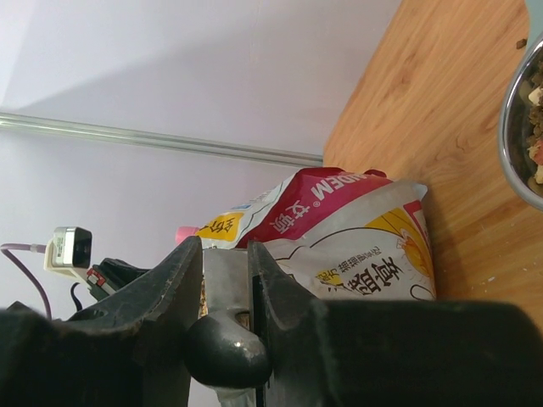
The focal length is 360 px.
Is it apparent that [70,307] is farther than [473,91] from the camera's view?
Yes

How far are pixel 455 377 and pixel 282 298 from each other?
56 millimetres

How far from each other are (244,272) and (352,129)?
2.374ft

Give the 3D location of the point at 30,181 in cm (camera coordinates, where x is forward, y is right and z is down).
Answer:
(89.6, -63.3, -5.7)

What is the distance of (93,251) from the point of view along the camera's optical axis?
0.852 m

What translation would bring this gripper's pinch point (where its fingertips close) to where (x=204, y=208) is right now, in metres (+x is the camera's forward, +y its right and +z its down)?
(0.806, -0.158, -0.005)

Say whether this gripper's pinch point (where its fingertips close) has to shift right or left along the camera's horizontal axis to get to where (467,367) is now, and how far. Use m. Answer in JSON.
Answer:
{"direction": "right", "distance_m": 0.036}

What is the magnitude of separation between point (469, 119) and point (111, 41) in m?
0.670

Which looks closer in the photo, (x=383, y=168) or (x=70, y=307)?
(x=383, y=168)

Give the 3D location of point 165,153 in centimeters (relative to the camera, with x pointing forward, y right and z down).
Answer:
(100.2, -29.8, -14.0)

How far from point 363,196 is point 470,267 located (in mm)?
126

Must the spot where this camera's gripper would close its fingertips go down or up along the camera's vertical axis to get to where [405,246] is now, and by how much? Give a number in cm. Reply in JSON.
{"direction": "down", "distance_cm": 2.4}

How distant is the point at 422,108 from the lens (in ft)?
1.684

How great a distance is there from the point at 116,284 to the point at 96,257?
22.92 inches

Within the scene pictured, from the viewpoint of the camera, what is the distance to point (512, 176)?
10.66 inches

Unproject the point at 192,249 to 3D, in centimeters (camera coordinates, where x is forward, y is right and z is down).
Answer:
(12.9, -2.9, 1.7)

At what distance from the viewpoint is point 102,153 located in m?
0.968

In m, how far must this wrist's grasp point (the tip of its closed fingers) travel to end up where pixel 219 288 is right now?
0.033

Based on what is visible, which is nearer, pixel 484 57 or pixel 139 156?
pixel 484 57

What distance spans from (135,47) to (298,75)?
1.146ft

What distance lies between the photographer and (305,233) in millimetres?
365

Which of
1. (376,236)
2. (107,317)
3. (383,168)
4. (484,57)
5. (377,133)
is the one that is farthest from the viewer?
(377,133)

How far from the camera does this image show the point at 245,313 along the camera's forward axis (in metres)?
0.109

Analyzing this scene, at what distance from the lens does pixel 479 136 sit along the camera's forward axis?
1.286 feet

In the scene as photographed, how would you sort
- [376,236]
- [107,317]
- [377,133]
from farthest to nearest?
1. [377,133]
2. [376,236]
3. [107,317]

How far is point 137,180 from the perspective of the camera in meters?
0.953

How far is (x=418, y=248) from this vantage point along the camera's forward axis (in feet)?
1.215
